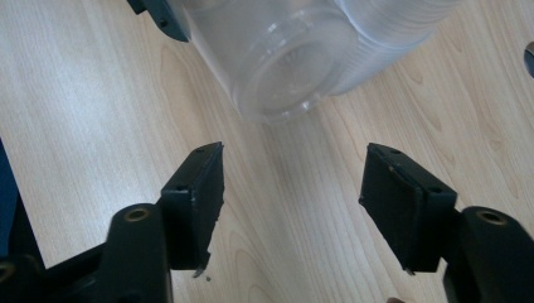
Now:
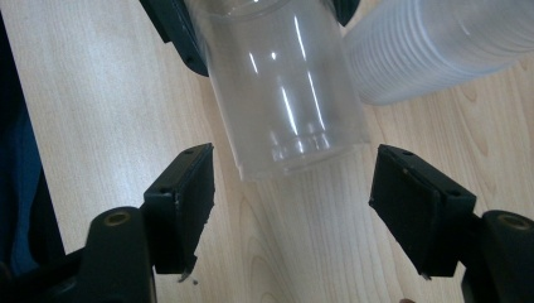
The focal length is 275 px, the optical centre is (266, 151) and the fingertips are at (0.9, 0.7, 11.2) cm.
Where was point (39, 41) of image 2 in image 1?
[8, 70]
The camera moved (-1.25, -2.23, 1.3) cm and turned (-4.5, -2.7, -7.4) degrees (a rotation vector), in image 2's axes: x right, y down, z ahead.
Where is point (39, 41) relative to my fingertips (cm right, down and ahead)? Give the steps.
In image 1: (8, 70)
Lens distortion: small
With the camera's turn undone = (8, 70) rotated by (4.5, 2.7, 7.4) degrees = (38, 18)
Shift in y = 18 - 41 = -23 px
Pixels from centre = 18 - 151 = -133 px
Depth = (focal length * move down - pixels from centre * move ahead) / shift = (275 * (-2.23) - (-133) * 1.3) / (-23) = (-613.25 - (-172.9)) / (-23) = -440.35 / (-23) = 19.1 cm
Right of the camera = (x - centre x) * depth / focal length = (39 - 266) * 19.1 / 275 = -15.8 cm
Down from the camera = (y - centre y) * depth / focal length = (41 - 151) * 19.1 / 275 = -7.6 cm
From the fingertips = (right, down, depth) - fingertips = (-15.8, -7.6, 19.1) - (0.9, 0.7, 11.2) = (-16.7, -8.3, 7.9) cm
Is that point where the fingertips would close? no
